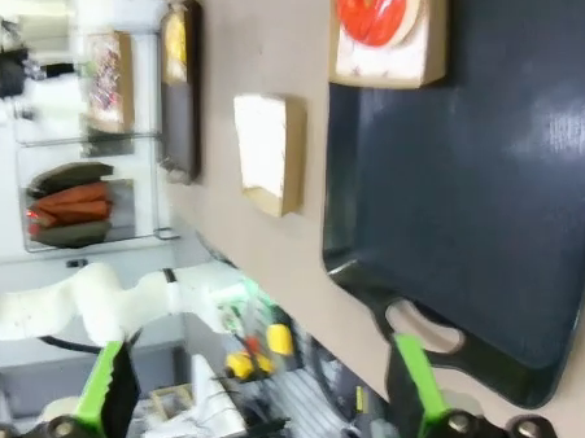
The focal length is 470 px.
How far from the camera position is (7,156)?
3.509m

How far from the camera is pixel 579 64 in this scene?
24.4cm

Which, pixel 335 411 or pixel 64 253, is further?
pixel 64 253

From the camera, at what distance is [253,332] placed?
3.568ft

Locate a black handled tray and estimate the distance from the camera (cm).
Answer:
[509, 154], 30.6 cm

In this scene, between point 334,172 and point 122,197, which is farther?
point 122,197

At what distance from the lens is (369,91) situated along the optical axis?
431 mm

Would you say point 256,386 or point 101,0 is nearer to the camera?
point 256,386

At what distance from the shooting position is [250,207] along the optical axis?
0.714 meters

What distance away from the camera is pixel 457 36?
328mm

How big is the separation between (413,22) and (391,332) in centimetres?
25.6

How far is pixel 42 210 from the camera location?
362.9 cm

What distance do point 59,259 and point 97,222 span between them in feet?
1.814

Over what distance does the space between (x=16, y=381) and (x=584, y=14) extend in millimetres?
4792

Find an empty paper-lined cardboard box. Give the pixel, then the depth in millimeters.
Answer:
(270, 148), 602 millimeters

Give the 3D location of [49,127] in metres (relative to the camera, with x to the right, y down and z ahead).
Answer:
(-2.083, -0.797, 3.638)

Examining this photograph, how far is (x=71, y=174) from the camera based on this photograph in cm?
370.3

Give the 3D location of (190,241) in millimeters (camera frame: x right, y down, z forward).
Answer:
(-881, 197, 3993)
